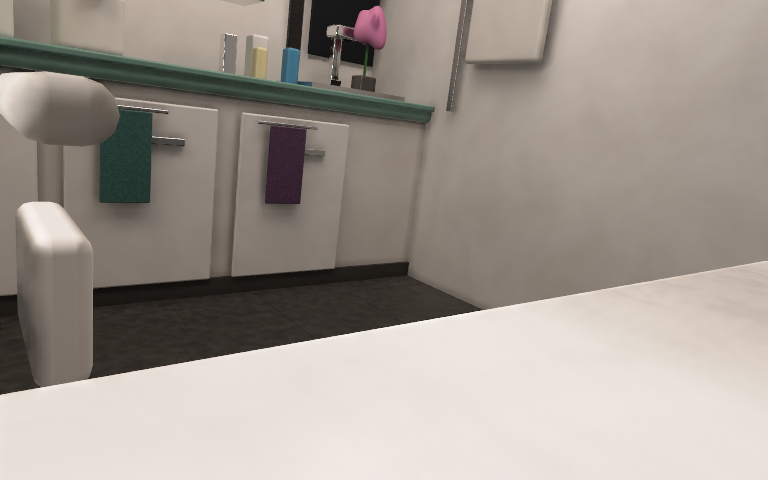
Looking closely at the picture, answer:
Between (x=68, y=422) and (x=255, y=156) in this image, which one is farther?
(x=255, y=156)

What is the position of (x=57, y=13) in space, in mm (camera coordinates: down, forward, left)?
(-812, 1905, 1171)

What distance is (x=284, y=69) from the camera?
2.596m

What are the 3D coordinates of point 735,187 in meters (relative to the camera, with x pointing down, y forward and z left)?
(-0.175, 1.772, -1.173)

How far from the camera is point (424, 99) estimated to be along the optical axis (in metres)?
2.948

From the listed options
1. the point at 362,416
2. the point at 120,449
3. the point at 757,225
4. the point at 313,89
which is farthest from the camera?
the point at 313,89

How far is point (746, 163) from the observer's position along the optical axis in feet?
5.725

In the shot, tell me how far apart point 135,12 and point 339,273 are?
1573 mm

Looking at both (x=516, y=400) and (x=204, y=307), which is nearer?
(x=516, y=400)

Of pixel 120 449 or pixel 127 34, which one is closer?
pixel 120 449

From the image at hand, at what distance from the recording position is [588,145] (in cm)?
218.4

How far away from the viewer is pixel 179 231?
222.9 centimetres

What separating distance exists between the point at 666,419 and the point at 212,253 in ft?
7.775

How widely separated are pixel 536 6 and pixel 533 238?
1.000m

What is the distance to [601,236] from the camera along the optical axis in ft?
7.066

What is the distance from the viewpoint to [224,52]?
2355mm

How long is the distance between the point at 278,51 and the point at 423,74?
0.808 meters

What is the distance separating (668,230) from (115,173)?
6.765 feet

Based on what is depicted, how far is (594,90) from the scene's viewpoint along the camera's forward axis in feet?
7.069

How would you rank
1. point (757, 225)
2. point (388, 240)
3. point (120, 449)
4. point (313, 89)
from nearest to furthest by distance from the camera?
point (120, 449) < point (757, 225) < point (313, 89) < point (388, 240)

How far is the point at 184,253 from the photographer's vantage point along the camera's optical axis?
2264 mm

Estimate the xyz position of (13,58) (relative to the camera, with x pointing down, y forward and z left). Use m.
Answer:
(-0.599, 1.754, 1.223)

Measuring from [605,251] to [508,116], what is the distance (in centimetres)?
78.5
